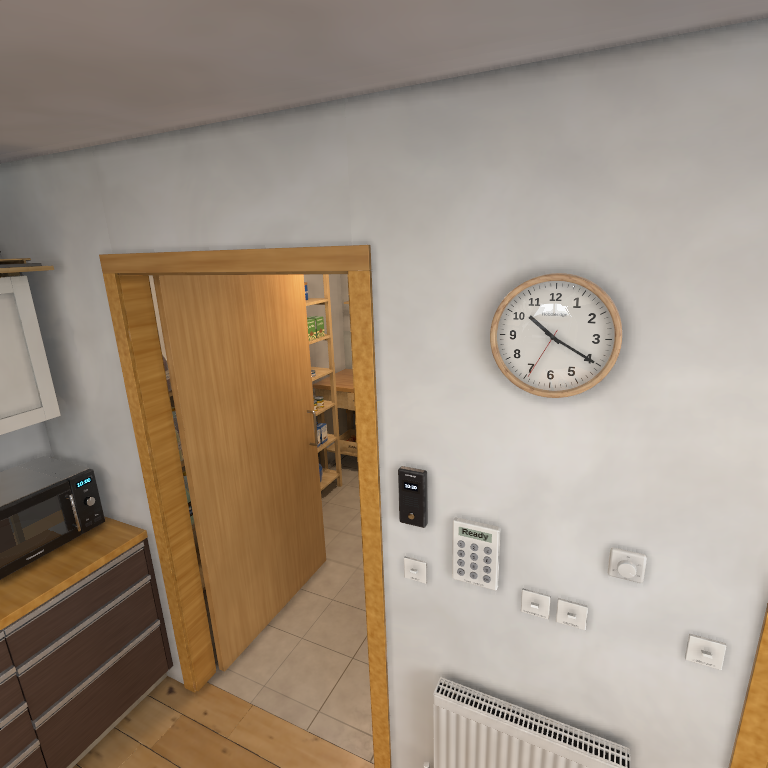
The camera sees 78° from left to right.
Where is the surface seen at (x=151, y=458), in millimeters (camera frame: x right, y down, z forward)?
(-992, 318, 2008)

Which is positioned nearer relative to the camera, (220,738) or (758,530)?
(758,530)

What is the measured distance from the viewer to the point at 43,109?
1238 mm

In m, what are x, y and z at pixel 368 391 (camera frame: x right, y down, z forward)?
(-0.047, 0.023, 1.429)

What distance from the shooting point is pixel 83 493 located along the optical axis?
212.3 centimetres

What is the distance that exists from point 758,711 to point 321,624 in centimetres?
214.1

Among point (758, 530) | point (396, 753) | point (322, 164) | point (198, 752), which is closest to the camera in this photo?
point (758, 530)

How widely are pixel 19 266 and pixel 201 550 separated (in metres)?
1.431

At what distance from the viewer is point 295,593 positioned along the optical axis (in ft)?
9.859

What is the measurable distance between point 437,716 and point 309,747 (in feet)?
2.935

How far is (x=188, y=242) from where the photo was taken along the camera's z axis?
159.9 cm

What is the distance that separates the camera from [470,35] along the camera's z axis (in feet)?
2.902

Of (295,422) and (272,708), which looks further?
(295,422)

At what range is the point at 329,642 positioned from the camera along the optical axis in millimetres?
2641

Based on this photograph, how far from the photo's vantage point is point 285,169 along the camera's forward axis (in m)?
1.364

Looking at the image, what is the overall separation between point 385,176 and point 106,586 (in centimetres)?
202.0

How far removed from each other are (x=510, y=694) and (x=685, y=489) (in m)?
0.905

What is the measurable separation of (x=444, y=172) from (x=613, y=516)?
0.979 metres

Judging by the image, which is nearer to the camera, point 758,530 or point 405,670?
point 758,530

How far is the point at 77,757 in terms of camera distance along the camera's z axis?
2057 mm

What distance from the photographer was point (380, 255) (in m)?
1.307

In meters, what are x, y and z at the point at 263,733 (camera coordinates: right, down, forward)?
(-0.552, 1.602, 2.158)

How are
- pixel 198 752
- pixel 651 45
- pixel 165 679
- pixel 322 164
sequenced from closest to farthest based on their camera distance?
pixel 651 45
pixel 322 164
pixel 198 752
pixel 165 679
